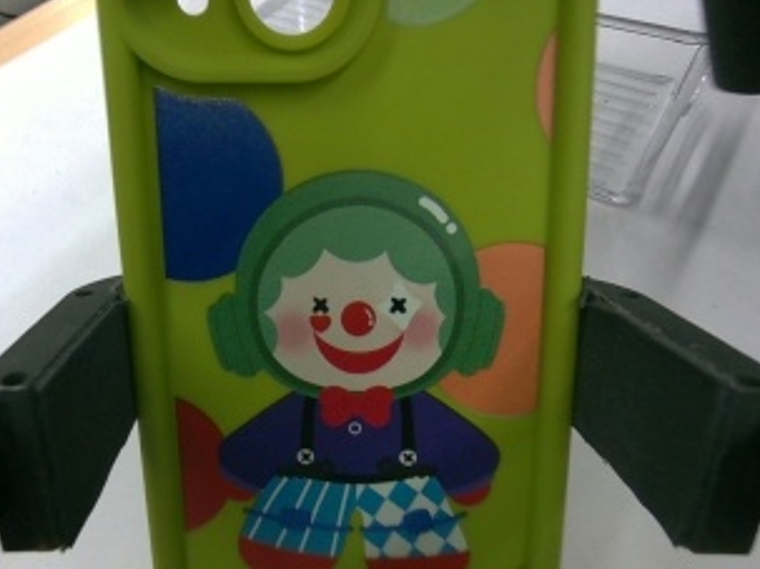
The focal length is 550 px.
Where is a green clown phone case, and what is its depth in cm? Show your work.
Location: (352, 169)
Opposite edges: (124, 268), (578, 268)
Apparent size = 578 − 124 = 454 px
Actual size ≈ 7.3 cm
Depth = focal length × actual size ÷ apparent size = 550 × 7.3 ÷ 454 = 8.8 cm
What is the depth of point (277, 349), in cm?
9.0
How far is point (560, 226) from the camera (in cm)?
8.6
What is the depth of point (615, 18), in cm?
31.2
